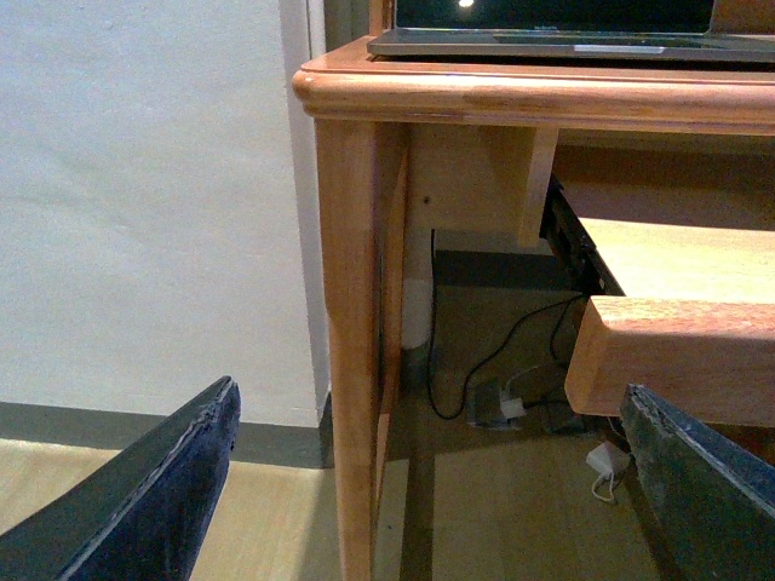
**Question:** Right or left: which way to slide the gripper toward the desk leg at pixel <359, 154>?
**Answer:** Left.

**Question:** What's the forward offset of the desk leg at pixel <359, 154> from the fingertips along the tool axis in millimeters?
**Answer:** 222 mm.

